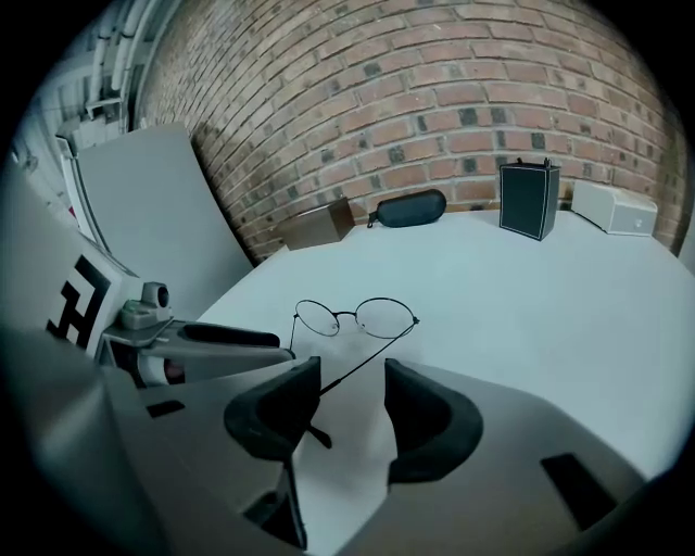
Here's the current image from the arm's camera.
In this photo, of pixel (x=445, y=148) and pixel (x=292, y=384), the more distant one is pixel (x=445, y=148).
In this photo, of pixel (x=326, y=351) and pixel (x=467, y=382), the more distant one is pixel (x=326, y=351).
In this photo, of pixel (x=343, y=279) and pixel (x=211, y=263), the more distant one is pixel (x=211, y=263).
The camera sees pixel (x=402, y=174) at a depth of 377 mm.
